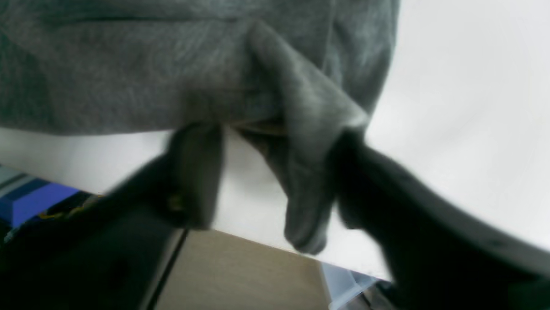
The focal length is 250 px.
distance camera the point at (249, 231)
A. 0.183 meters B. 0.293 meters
A.
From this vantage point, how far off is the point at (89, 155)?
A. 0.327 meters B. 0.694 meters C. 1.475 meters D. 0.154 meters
D.
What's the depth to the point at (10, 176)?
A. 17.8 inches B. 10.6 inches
B.
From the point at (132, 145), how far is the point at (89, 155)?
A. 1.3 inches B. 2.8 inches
A.
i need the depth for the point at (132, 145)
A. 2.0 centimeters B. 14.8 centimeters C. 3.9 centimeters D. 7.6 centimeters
B.
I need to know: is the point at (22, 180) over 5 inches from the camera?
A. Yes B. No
A.
